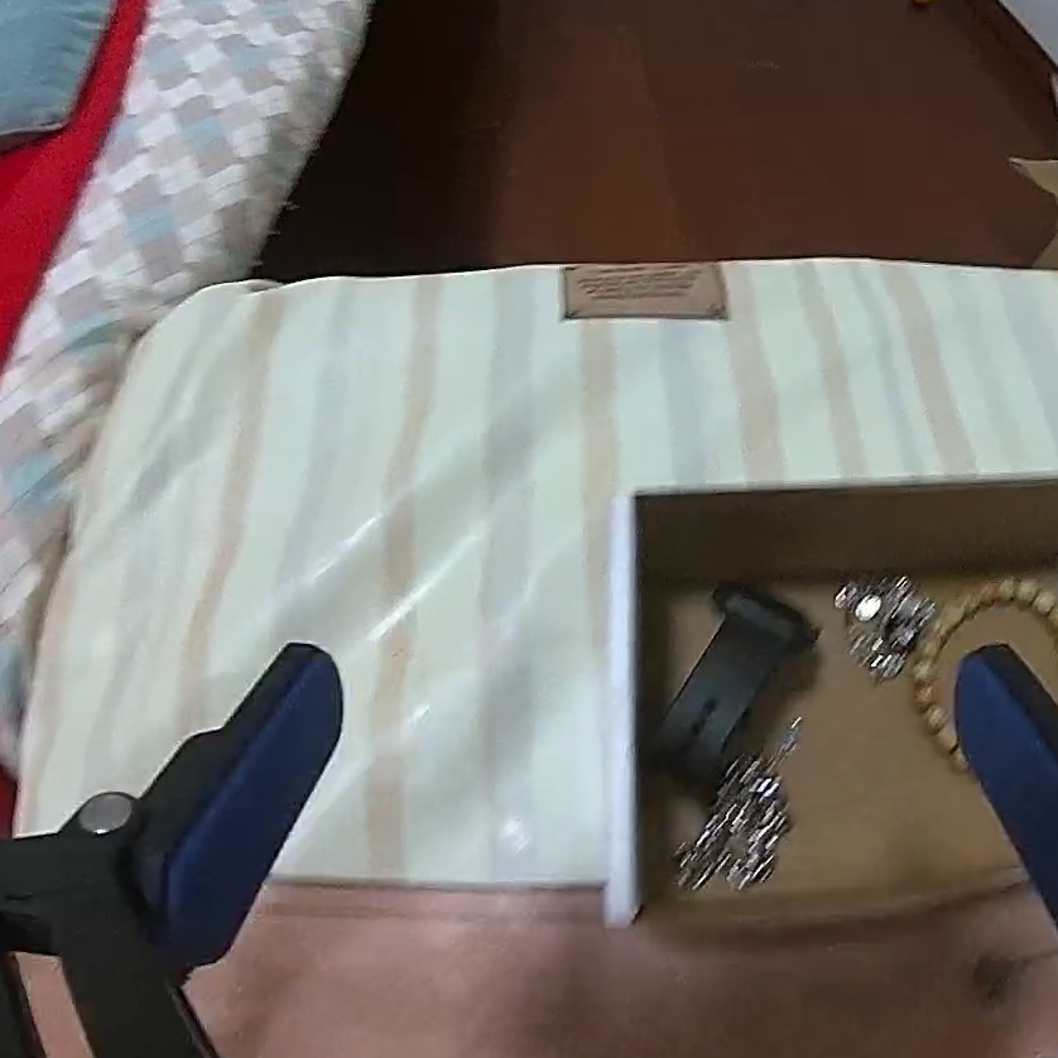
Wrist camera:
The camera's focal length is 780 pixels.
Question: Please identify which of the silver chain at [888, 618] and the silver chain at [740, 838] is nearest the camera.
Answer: the silver chain at [740, 838]

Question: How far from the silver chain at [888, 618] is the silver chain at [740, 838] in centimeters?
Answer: 9.7 cm

